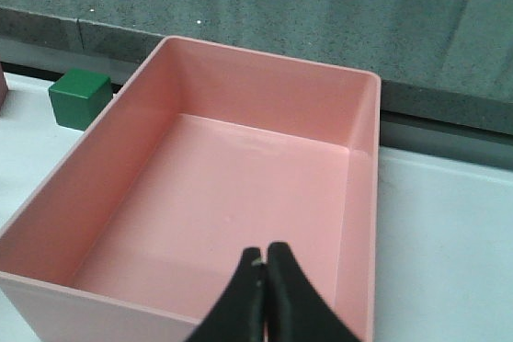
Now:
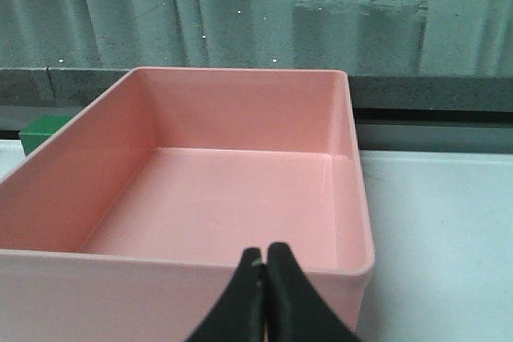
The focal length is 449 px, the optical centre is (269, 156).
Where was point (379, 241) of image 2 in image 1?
[380, 261]
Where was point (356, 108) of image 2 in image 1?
[383, 110]
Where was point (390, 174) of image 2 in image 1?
[404, 181]
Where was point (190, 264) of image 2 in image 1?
hidden
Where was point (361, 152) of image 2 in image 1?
[381, 150]
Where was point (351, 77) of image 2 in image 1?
[384, 81]
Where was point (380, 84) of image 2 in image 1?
[412, 91]
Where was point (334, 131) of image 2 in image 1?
[357, 129]
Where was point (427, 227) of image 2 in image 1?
[427, 251]
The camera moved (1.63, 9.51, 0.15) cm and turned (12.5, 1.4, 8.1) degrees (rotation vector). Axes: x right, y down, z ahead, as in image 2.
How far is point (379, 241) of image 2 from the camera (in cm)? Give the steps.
Same point in image 1: (380, 261)
Lens distortion: small
With the camera's turn undone = (380, 261) rotated by (-12.5, -1.4, -8.1) degrees = (398, 352)
Parallax in y = 352 - 241 = 111 px
Pixels from centre = 352 - 156 = 196 px
Depth = (focal length · move down - pixels from centre · move ahead) / parallax = (449 · 9.51 - 196 · 0.15) / 111 = (4269.99 - 29.4) / 111 = 4240.59 / 111 = 38.2 cm
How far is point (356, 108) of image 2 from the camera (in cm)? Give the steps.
Same point in image 1: (383, 110)
Lens distortion: small
With the camera's turn undone = (383, 110) rotated by (-12.5, -1.4, -8.1) degrees = (371, 193)
Parallax in y = 193 - 108 = 85 px
Pixels from centre = 193 - 156 = 37 px
Depth = (focal length · move down - pixels from centre · move ahead) / parallax = (449 · 9.51 - 37 · 0.15) / 85 = (4269.99 - 5.55) / 85 = 4264.44 / 85 = 50.2 cm
